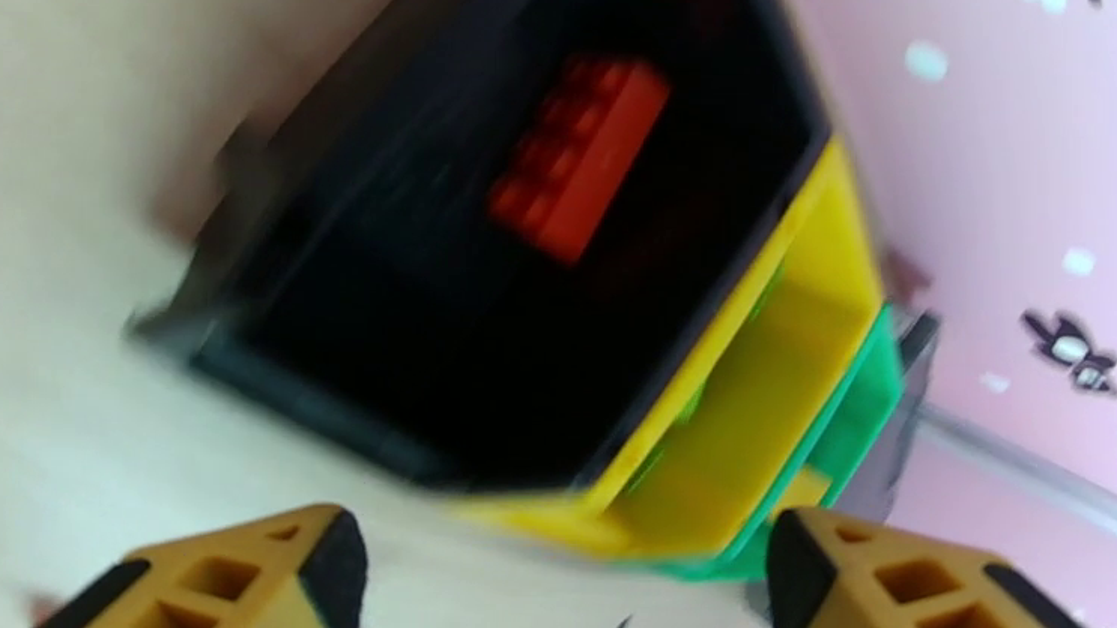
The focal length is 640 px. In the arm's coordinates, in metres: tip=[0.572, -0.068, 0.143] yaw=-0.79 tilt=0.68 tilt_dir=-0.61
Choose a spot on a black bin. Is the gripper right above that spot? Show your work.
Black bin: at (332, 392)
Spot straight below the gripper: (310, 274)
Gap right in the picture ≈ -0.011 m (as if seen from straight overhead; perspective puts the point's pixel right of the landing spot)
Gap up in the picture ≈ -0.016 m
Picture right, in the arm's axes = (cos(yaw), sin(yaw)) = (cos(-0.79), sin(-0.79)) = (0.704, -0.710)
Picture up, in the arm's axes = (-sin(yaw), cos(yaw)) = (0.710, 0.704)
Move = gap right * picture right + gap up * picture up = -0.011 * (0.704, -0.710) + (-0.016) * (0.710, 0.704) = (-0.019, -0.003) m
Goal = tip + move = (0.572, -0.068) + (-0.019, -0.003) = (0.553, -0.071) m
Distance to move = sqrt((-0.019)^2 + (-0.003)^2) = 0.019 m
Lined up (within 0.02 m)? 0.019 < 0.02, so yes
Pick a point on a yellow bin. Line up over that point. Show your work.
Yellow bin: at (797, 343)
Spot straight below the gripper: (310, 274)
Gap right in the picture ≈ 0.195 m
Gap up in the picture ≈ -0.071 m
Picture right, in the arm's axes = (cos(yaw), sin(yaw)) = (cos(-0.79), sin(-0.79)) = (0.704, -0.710)
Picture up, in the arm's axes = (-sin(yaw), cos(yaw)) = (0.710, 0.704)
Move = gap right * picture right + gap up * picture up = 0.195 * (0.704, -0.710) + (-0.071) * (0.710, 0.704) = (0.087, -0.188) m
Goal = tip + move = (0.572, -0.068) + (0.087, -0.188) = (0.659, -0.256) m
Distance to move = sqrt(0.087^2 + (-0.188)^2) = 0.207 m
Lined up before the move (within 0.02 m)? 0.207 >= 0.02, so no
